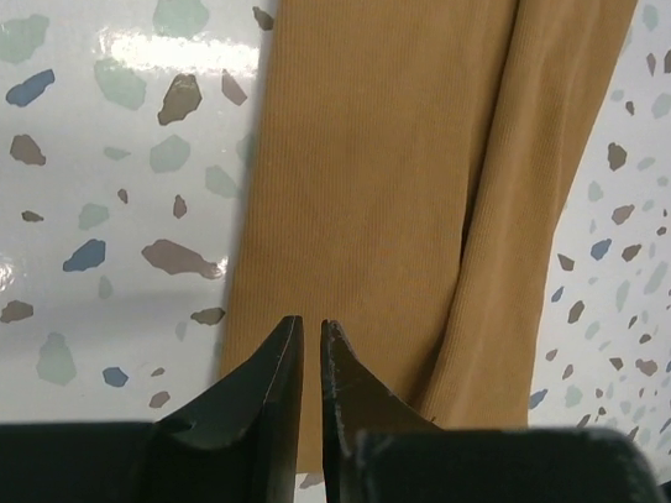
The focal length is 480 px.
The remaining forward travel before the fingers are even with the tan cloth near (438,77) is 4.6 inches.
Measured sideways from the fingers, the position of the tan cloth is 2.1 inches to the right.
